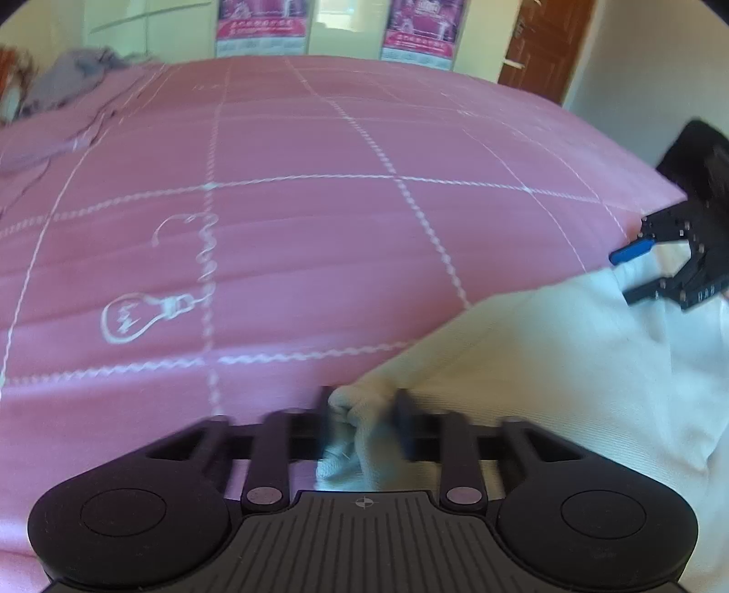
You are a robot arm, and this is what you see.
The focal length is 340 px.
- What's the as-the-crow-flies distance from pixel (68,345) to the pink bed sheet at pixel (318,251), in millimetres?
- approx 153 mm
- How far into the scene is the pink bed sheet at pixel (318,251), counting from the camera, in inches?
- Looks like 7.6 in.
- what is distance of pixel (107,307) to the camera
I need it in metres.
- Pixel (107,307) sits about 0.149 m away.
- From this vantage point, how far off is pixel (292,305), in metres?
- That's 0.168 m.
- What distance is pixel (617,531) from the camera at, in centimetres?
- Estimated at 4.1 cm.
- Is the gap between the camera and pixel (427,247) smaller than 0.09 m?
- No.
